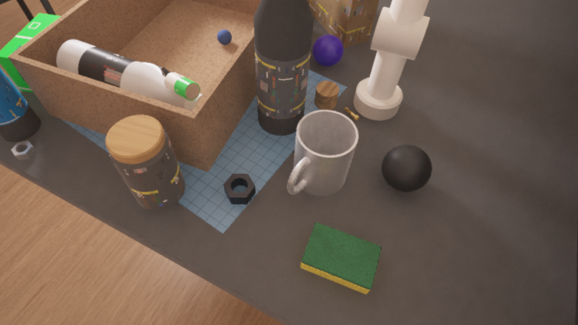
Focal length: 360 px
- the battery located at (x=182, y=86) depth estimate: 47.8cm
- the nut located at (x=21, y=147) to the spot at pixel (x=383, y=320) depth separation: 11.1cm
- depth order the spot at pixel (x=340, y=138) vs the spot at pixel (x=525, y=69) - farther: The spot at pixel (x=525, y=69)
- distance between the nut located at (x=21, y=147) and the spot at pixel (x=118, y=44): 25.7cm
